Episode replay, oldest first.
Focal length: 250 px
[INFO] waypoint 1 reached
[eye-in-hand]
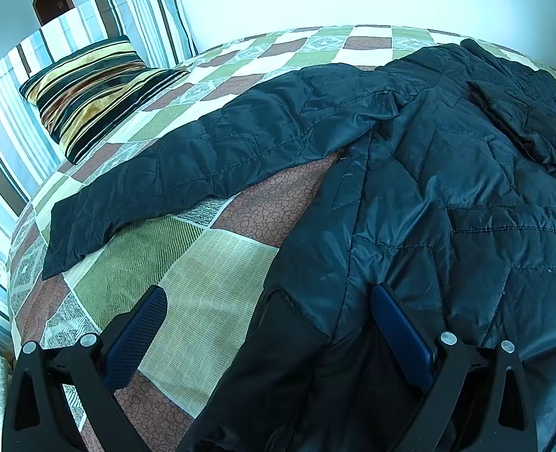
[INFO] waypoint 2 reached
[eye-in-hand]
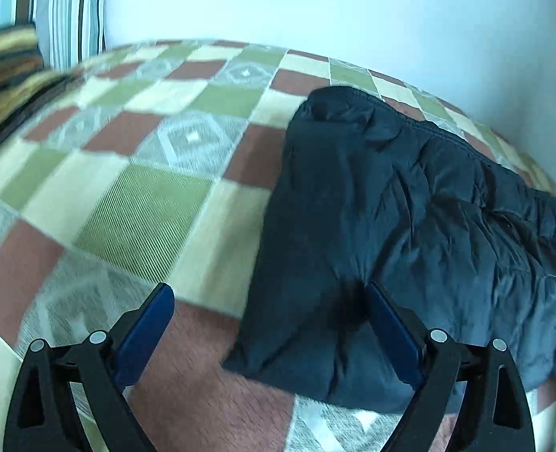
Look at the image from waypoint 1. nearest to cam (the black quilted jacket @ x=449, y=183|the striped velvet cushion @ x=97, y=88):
the black quilted jacket
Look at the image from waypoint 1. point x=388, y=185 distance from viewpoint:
13.1 cm
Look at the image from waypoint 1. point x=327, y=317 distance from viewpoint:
10.2 cm
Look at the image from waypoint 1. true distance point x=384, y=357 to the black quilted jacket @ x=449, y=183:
9.8 cm
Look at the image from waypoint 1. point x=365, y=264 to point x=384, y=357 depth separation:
2.4 cm
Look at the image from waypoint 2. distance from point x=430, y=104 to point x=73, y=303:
67.9 cm
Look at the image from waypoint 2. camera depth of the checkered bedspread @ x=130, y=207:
18.5 cm
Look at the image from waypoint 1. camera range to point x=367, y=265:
11.2 cm
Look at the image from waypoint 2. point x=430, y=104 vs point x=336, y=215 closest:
point x=336, y=215
